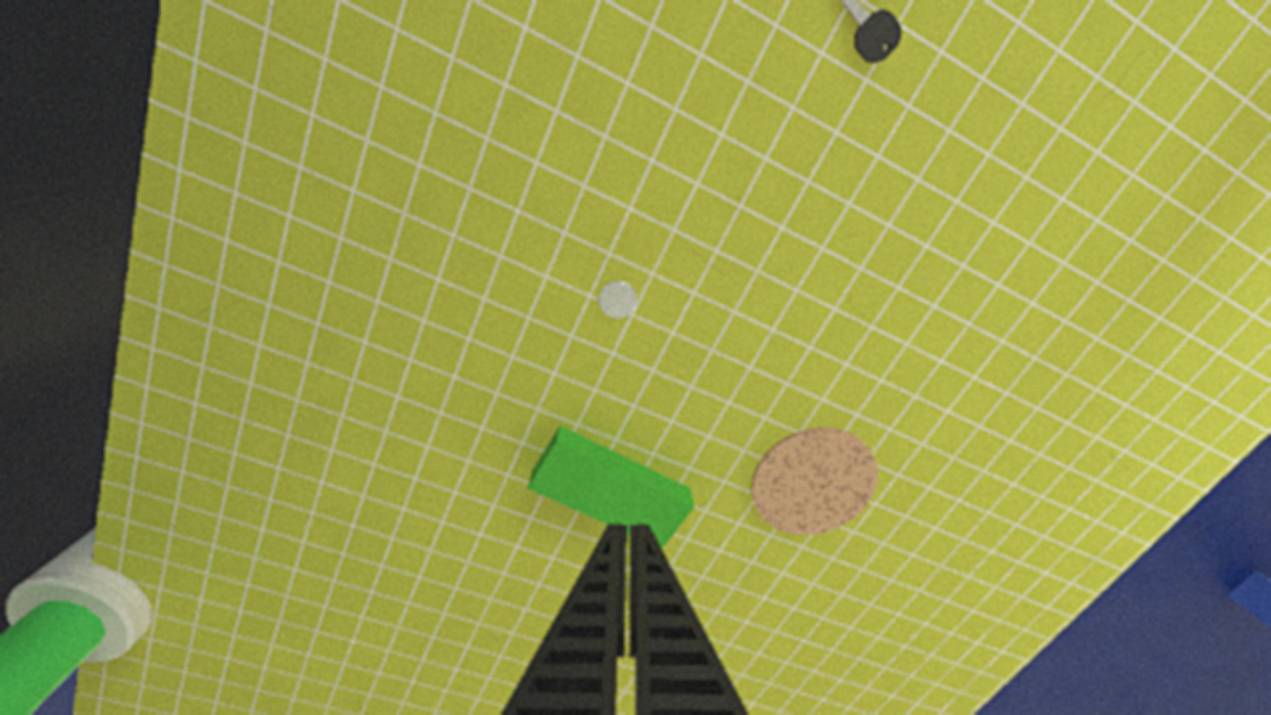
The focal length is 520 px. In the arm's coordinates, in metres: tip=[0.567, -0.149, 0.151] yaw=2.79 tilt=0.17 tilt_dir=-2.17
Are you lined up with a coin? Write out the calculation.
Coin: at (618, 298)
Where the gripper would land: (618, 306)
Offset right in the picture ≈ 0.000 m
Offset up in the picture ≈ 0.005 m
Picture right, in the arm's axes = (cos(yaw), sin(yaw)) = (cos(2.79), sin(2.79)) = (-0.939, 0.344)
Picture up, in the arm's axes = (-sin(yaw), cos(yaw)) = (-0.344, -0.939)
Move = offset right × picture right + offset up × picture up = 0.000 × (-0.939, 0.344) + 0.005 × (-0.344, -0.939) = (-0.002, -0.005) m
New position = tip + move = (0.567, -0.149) + (-0.002, -0.005) = (0.565, -0.154) m
Distance to move = √((-0.002)² + (-0.005)²) = 0.005 m
Lined up (within 0.02 m)? 0.005 < 0.02, so yes
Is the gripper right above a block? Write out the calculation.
Block: at (608, 485)
Where the gripper would land: (618, 306)
Offset right in the picture ≈ -0.007 m
Offset up in the picture ≈ -0.127 m
Picture right, in the arm's axes = (cos(yaw), sin(yaw)) = (cos(2.79), sin(2.79)) = (-0.939, 0.344)
Picture up, in the arm's axes = (-sin(yaw), cos(yaw)) = (-0.344, -0.939)
Move = offset right × picture right + offset up × picture up = -0.007 × (-0.939, 0.344) + (-0.127) × (-0.344, -0.939) = (0.050, 0.117) m
New position = tip + move = (0.567, -0.149) + (0.050, 0.117) = (0.617, -0.032) m
Distance to move = √(0.050² + 0.117²) = 0.127 m
Lined up (within 0.02 m)? 0.127 ≥ 0.02, so no
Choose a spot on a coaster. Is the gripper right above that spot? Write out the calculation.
Coaster: at (815, 481)
Where the gripper would land: (618, 306)
Offset right in the picture ≈ 0.153 m
Offset up in the picture ≈ -0.140 m
Picture right, in the arm's axes = (cos(yaw), sin(yaw)) = (cos(2.79), sin(2.79)) = (-0.939, 0.344)
Picture up, in the arm's axes = (-sin(yaw), cos(yaw)) = (-0.344, -0.939)
Move = offset right × picture right + offset up × picture up = 0.153 × (-0.939, 0.344) + (-0.140) × (-0.344, -0.939) = (-0.096, 0.184) m
New position = tip + move = (0.567, -0.149) + (-0.096, 0.184) = (0.471, 0.035) m
Distance to move = √((-0.096)² + 0.184²) = 0.208 m
Lined up (within 0.02 m)? 0.208 ≥ 0.02, so no
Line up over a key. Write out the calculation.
Key: at (874, 32)
Where the gripper would land: (618, 306)
Offset right in the picture ≈ 0.142 m
Offset up in the picture ≈ 0.159 m
Picture right, in the arm's axes = (cos(yaw), sin(yaw)) = (cos(2.79), sin(2.79)) = (-0.939, 0.344)
Picture up, in the arm's axes = (-sin(yaw), cos(yaw)) = (-0.344, -0.939)
Move = offset right × picture right + offset up × picture up = 0.142 × (-0.939, 0.344) + 0.159 × (-0.344, -0.939) = (-0.188, -0.100) m
New position = tip + move = (0.567, -0.149) + (-0.188, -0.100) = (0.379, -0.249) m
Distance to move = √((-0.188)² + (-0.100)²) = 0.213 m
Lined up to begin with (within 0.02 m)? 0.213 ≥ 0.02, so no
